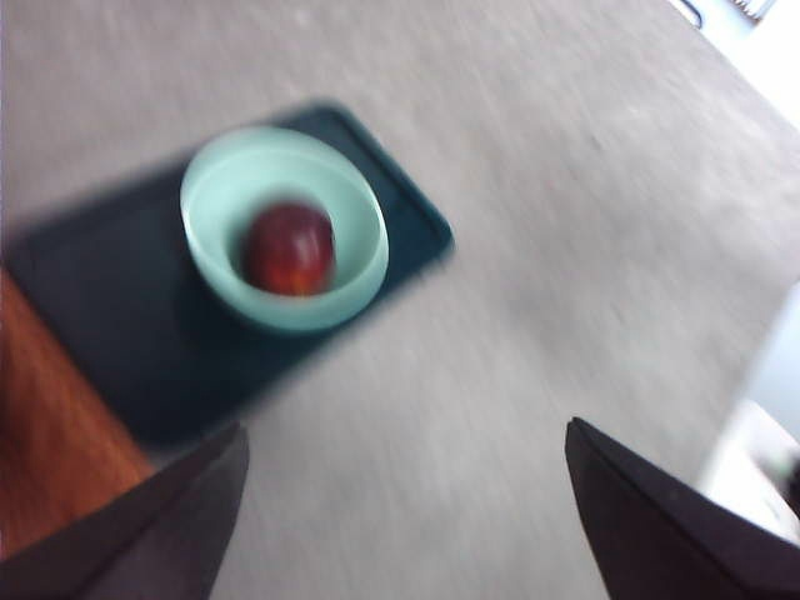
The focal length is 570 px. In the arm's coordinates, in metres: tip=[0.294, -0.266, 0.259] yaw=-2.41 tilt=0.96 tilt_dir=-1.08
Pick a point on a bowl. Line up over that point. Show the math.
Bowl: at (243, 171)
Spot straight below the gripper: (278, 575)
Offset right in the picture ≈ -0.056 m
Offset up in the picture ≈ 0.231 m
Picture right, in the arm's axes = (cos(yaw), sin(yaw)) = (cos(-2.41), sin(-2.41)) = (-0.744, -0.668)
Picture up, in the arm's axes = (-sin(yaw), cos(yaw)) = (0.668, -0.744)
Move = offset right × picture right + offset up × picture up = -0.056 × (-0.744, -0.668) + 0.231 × (0.668, -0.744) = (0.196, -0.134) m
New position = tip + move = (0.294, -0.266) + (0.196, -0.134) = (0.490, -0.400) m
Distance to move = √(0.196² + (-0.134)²) = 0.237 m
Lined up to begin with (within 0.02 m)? 0.237 ≥ 0.02, so no
